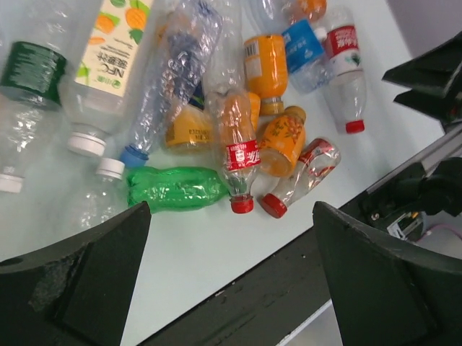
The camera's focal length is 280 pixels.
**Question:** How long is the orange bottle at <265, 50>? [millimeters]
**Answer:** 117 millimeters.

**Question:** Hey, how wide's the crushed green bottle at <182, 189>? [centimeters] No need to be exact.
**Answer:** 6 centimeters.

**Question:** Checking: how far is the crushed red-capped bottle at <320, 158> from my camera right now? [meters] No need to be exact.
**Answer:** 0.44 meters.

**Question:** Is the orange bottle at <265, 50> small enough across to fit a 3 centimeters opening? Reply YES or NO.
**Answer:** NO.

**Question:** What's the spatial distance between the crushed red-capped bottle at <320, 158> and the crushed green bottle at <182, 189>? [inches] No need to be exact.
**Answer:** 9 inches.

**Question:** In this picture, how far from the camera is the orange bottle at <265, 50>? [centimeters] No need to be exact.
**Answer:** 42 centimeters.

